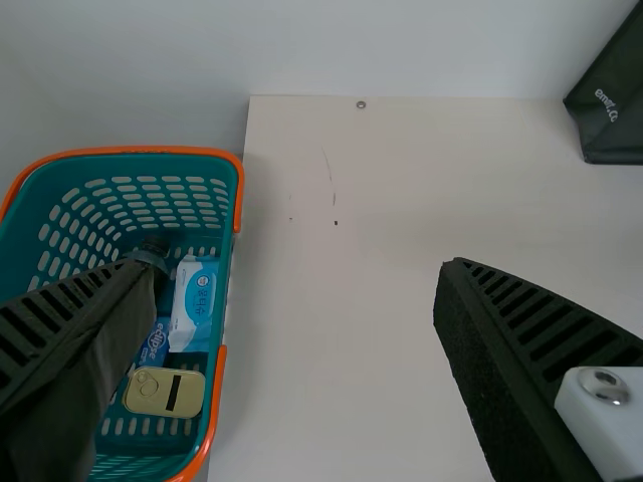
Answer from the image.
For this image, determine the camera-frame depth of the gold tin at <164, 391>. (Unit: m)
0.493
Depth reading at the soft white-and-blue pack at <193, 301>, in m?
0.544
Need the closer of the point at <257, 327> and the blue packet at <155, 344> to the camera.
point at <257, 327>
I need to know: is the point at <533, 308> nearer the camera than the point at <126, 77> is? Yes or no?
Yes.
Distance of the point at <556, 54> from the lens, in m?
0.541
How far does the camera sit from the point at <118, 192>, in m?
0.552
